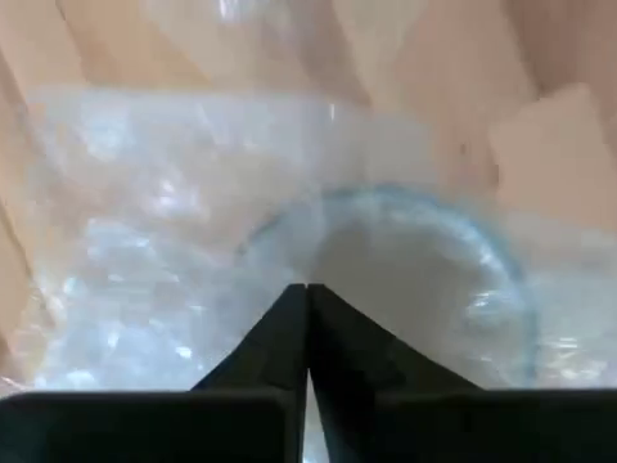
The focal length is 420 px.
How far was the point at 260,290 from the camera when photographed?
0.222 meters

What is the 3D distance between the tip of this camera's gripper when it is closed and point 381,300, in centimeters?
11.1

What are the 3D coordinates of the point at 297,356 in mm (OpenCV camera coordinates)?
(-2, 20, 68)

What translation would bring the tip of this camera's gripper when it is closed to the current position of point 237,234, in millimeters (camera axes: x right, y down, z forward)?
(-39, -17, 111)

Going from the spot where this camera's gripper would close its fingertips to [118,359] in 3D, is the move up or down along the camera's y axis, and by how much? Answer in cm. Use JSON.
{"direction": "down", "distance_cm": 5.8}

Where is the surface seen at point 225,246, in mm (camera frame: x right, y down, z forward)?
(-45, 8, 222)

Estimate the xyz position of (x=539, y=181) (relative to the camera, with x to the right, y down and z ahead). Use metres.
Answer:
(0.105, -0.023, 0.200)

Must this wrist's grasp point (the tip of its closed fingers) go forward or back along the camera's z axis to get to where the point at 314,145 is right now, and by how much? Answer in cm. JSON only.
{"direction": "forward", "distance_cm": 9.9}

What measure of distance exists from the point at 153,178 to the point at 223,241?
0.051 m

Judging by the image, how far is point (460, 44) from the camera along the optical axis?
19.4cm

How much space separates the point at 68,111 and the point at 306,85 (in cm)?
13.4

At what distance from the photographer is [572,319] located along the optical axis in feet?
0.681

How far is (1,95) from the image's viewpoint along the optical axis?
226 mm

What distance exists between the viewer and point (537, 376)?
21.3cm

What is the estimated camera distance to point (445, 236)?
207mm

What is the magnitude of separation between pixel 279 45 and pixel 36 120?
5.73 inches

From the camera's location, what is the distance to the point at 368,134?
20.5cm

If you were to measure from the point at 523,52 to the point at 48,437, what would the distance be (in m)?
0.219

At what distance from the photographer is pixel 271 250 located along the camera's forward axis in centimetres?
21.8

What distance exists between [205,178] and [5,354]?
183 millimetres

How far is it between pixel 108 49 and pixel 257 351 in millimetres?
211

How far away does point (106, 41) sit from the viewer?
21.3 centimetres
